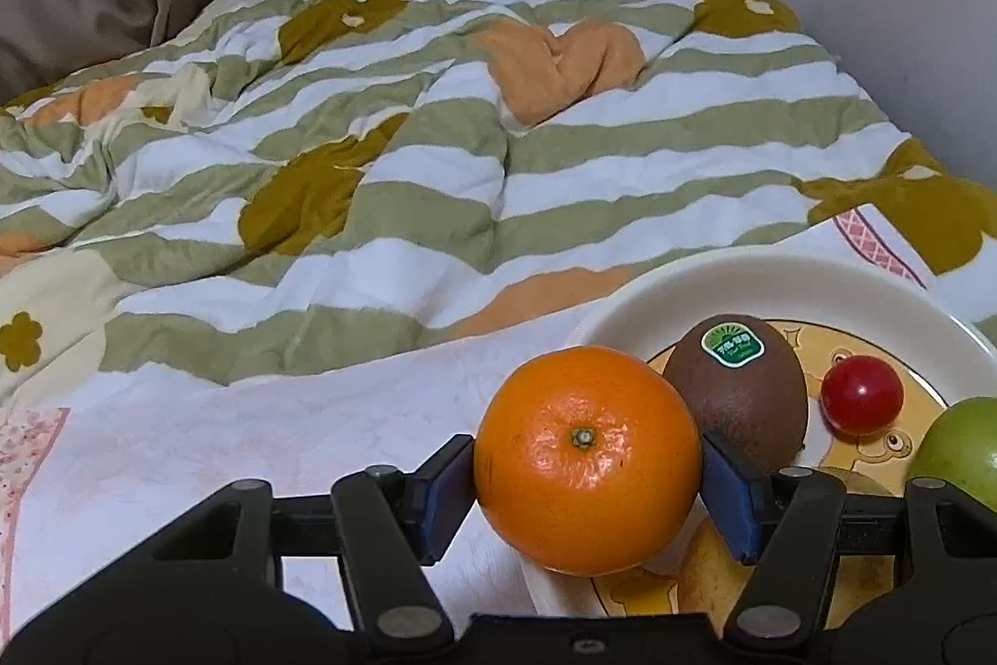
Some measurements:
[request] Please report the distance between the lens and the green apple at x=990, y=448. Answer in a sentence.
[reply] The range from the camera to the green apple at x=990, y=448 is 16.6 centimetres.
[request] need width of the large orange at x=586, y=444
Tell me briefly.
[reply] The large orange at x=586, y=444 measures 5.2 centimetres across.
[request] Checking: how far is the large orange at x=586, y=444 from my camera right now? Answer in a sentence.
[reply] Looking through the camera, the large orange at x=586, y=444 is about 12.8 centimetres away.
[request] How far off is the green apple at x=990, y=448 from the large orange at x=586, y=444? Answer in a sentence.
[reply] The green apple at x=990, y=448 lies at a distance from the large orange at x=586, y=444 of about 13.9 centimetres.
